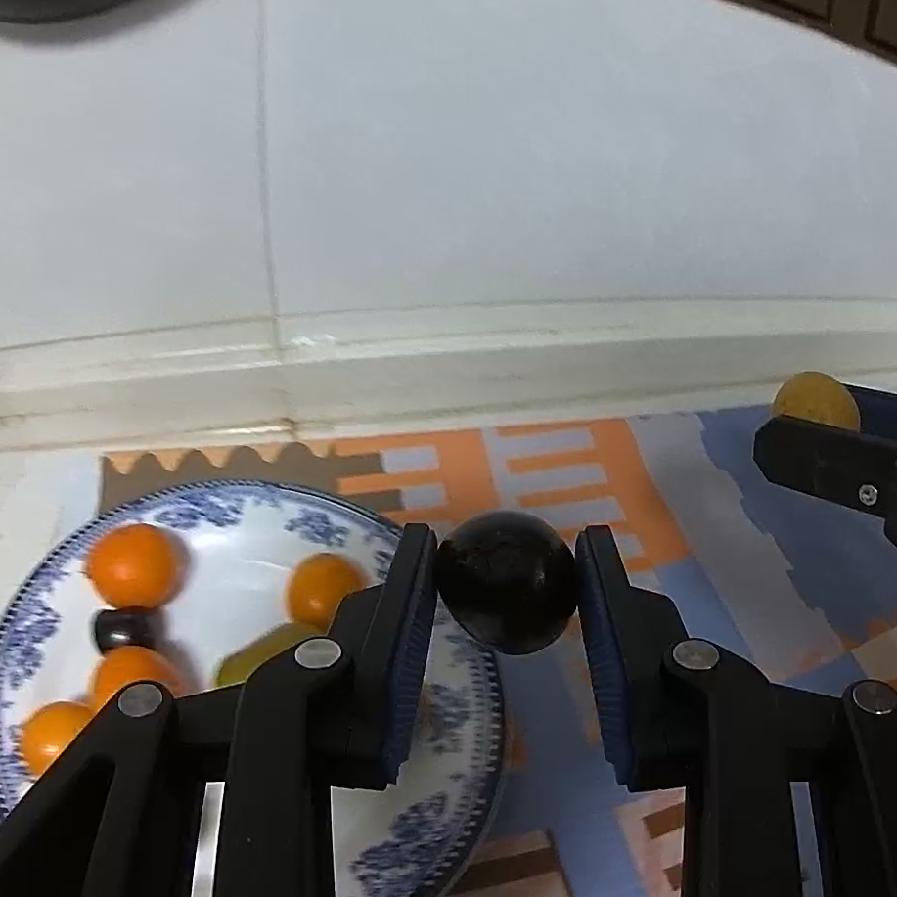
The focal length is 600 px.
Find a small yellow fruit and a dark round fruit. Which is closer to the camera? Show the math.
Small yellow fruit: at (814, 398), depth ≈ 15.9 cm
Dark round fruit: at (504, 570), depth ≈ 10.6 cm
Depths: 10.6 < 15.9
Closer to the camera: dark round fruit
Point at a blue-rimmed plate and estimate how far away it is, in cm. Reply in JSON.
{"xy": [406, 839], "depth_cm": 15.7}
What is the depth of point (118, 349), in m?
0.282
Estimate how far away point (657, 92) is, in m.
0.282
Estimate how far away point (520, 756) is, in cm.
19.5
